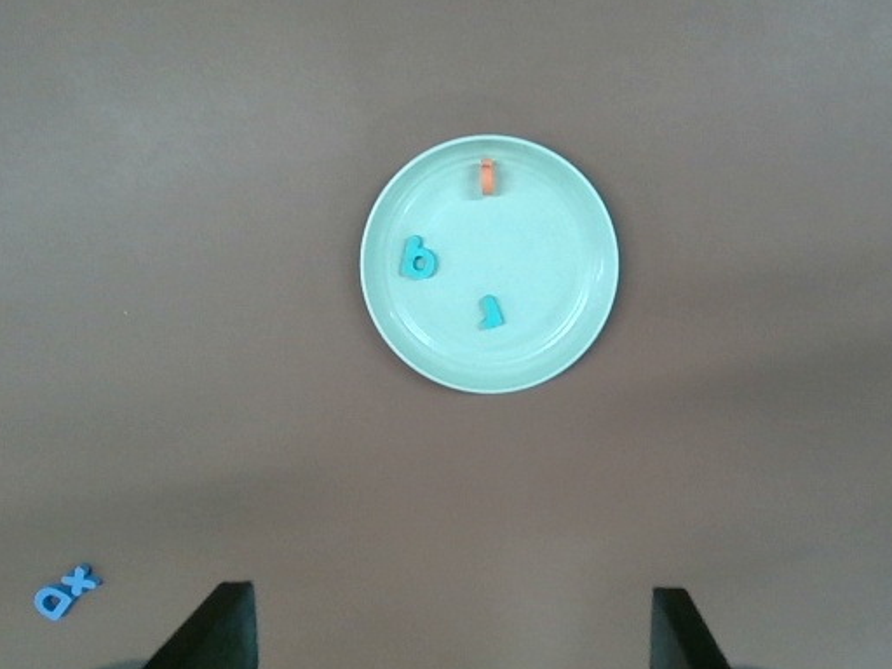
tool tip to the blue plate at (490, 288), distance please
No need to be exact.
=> 40cm.
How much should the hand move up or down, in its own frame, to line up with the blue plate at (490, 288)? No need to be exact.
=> Up by 7cm.
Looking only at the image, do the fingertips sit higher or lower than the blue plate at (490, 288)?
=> Lower.
